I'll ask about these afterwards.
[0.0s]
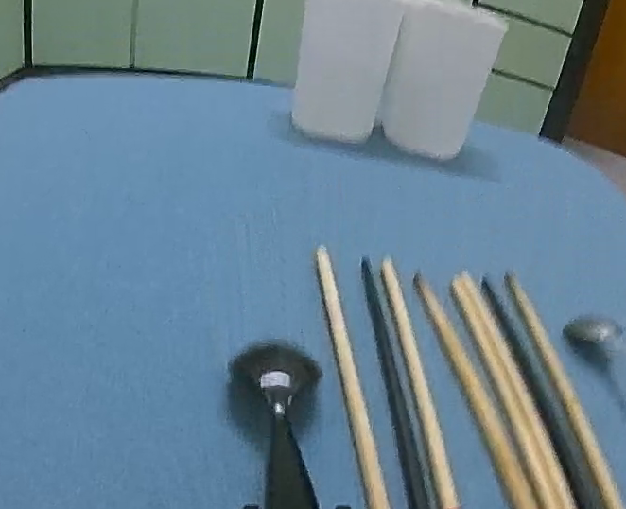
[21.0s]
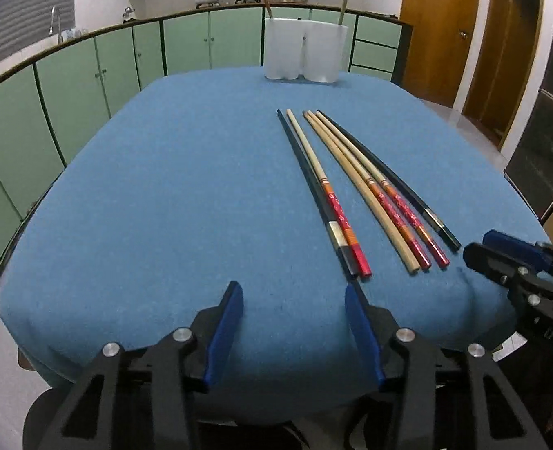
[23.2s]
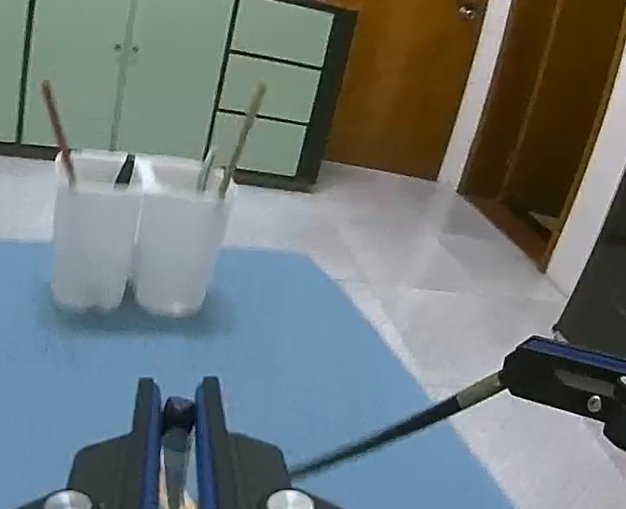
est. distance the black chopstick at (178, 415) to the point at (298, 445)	31cm
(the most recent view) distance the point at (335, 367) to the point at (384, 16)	253cm
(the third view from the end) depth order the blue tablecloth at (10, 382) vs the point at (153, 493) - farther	The blue tablecloth at (10, 382)
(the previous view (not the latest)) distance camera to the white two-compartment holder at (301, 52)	38cm
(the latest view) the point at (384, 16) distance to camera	267cm
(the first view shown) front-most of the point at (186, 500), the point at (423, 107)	The point at (186, 500)
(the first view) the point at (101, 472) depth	17cm
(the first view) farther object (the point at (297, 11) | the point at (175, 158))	The point at (297, 11)
